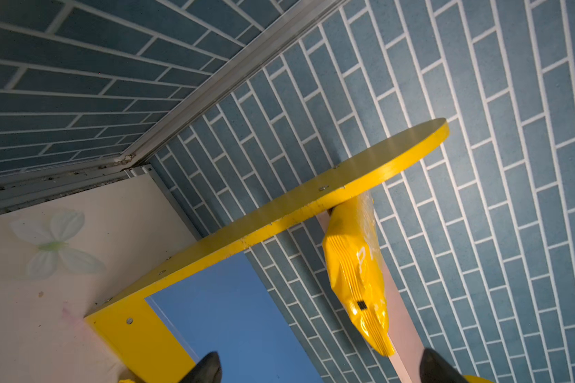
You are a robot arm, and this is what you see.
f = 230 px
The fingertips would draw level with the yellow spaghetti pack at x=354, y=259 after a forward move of 6.3cm.
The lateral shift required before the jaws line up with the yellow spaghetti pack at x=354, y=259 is 2.4cm to the right.
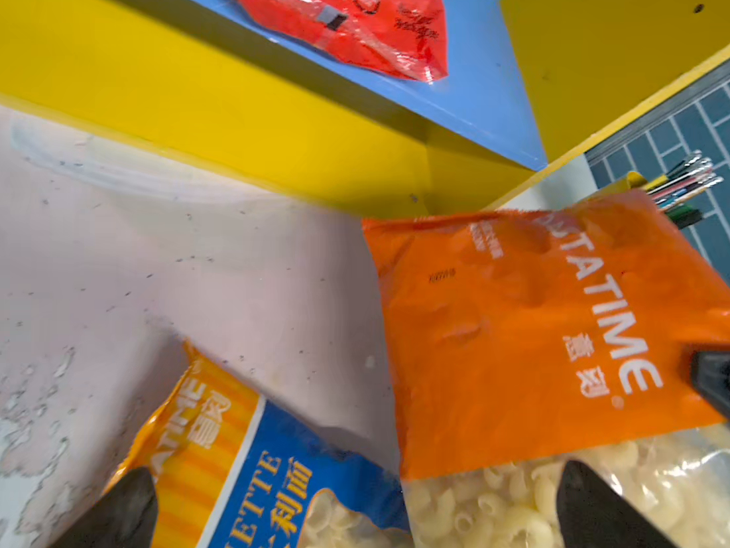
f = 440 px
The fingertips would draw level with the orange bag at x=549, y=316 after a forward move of 10.5cm.
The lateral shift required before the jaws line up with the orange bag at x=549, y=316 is 9.3cm to the right.
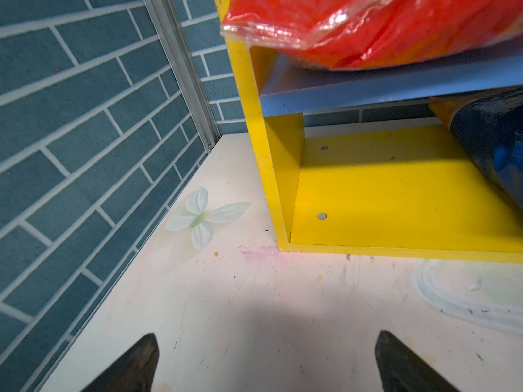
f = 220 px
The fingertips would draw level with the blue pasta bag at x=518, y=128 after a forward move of 14.5cm.
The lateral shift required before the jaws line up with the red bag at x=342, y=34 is 2.9cm to the right.
